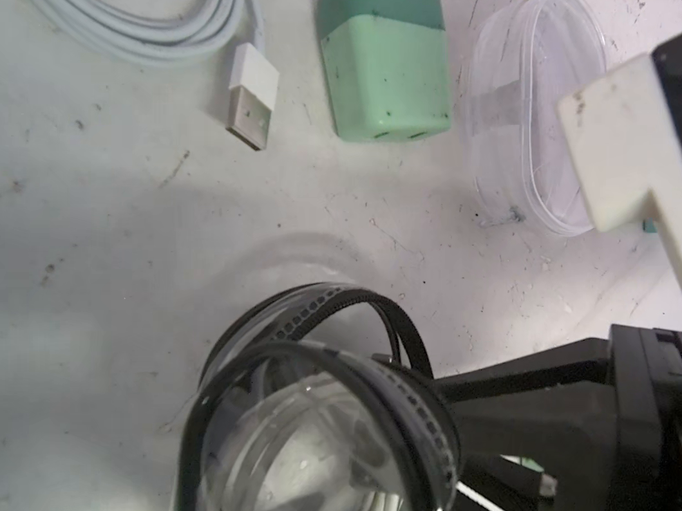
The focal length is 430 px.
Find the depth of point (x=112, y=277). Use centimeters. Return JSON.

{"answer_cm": 13.2}

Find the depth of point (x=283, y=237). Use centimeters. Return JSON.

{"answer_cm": 15.7}

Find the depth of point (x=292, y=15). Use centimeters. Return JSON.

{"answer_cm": 16.2}

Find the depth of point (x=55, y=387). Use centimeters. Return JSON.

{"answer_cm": 12.5}

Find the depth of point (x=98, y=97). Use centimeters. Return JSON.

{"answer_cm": 13.3}

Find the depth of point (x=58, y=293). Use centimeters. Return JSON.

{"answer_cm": 12.7}

